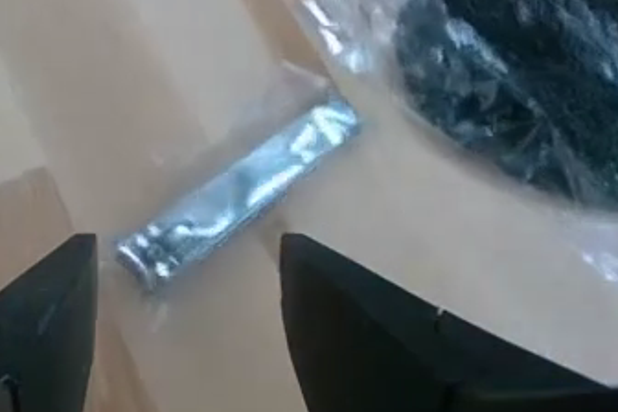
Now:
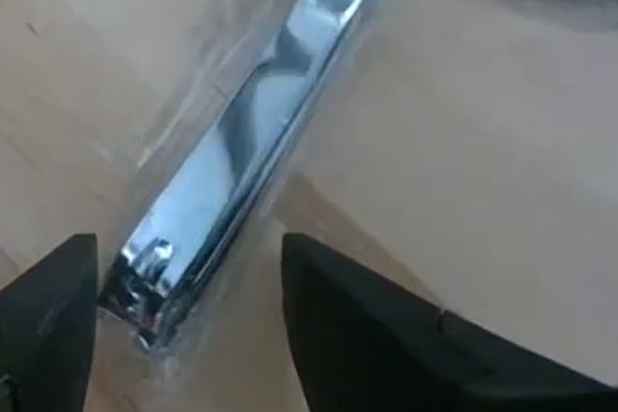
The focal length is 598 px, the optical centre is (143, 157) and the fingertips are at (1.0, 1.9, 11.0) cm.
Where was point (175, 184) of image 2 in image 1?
[198, 196]
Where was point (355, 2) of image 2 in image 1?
[346, 127]
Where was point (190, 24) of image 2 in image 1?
[240, 100]
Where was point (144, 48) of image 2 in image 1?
[205, 103]
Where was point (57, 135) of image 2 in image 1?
[128, 136]
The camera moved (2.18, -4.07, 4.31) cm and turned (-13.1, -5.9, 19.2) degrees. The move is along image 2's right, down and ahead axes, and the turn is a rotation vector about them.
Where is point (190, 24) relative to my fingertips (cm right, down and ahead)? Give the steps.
In image 1: (240, 100)
Lens distortion: small
Corrected for the turn = (240, 100) rotated by (13.1, 5.9, -19.2) degrees = (261, -86)
Disparity in y = -86 − 24 = -110 px
Pixels from centre = -86 − 157 = -243 px
Depth = (focal length × move down − pixels from centre × move ahead) / disparity = (598 × (-4.07) − (-243) × 4.31) / (-110) = (-2433.86 − (-1047.33)) / (-110) = -1386.53 / (-110) = 12.6 cm
Right of the camera = (x − centre x) × depth / focal length = (190 − 143) × 12.6 / 598 = 1.0 cm
Down from the camera = (y − centre y) × depth / focal length = (24 − 157) × 12.6 / 598 = -2.8 cm
From the fingertips = (right, down, depth) − fingertips = (1.0, -2.8, 12.6) − (1.0, 1.9, 11.0) = (0.0, -4.7, 1.6) cm
Is that point where the fingertips would close? no
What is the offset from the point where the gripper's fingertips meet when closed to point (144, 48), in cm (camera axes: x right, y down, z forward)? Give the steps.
In image 1: (205, 103)
Lens distortion: small
Corrected for the turn = (205, 103) rotated by (13.1, 5.9, -19.2) degrees = (226, -69)
Disparity in y = -69 − 48 = -117 px
Pixels from centre = -69 − 157 = -226 px
Depth = (focal length × move down − pixels from centre × move ahead) / disparity = (598 × (-4.07) − (-226) × 4.31) / (-117) = (-2433.86 − (-974.06)) / (-117) = -1459.8 / (-117) = 12.5 cm
Right of the camera = (x − centre x) × depth / focal length = (144 − 143) × 12.5 / 598 = 0.0 cm
Down from the camera = (y − centre y) × depth / focal length = (48 − 157) × 12.5 / 598 = -2.3 cm
From the fingertips = (right, down, depth) − fingertips = (0.0, -2.3, 12.5) − (1.0, 1.9, 11.0) = (-1.0, -4.2, 1.5) cm
Is that point where the fingertips would close? no
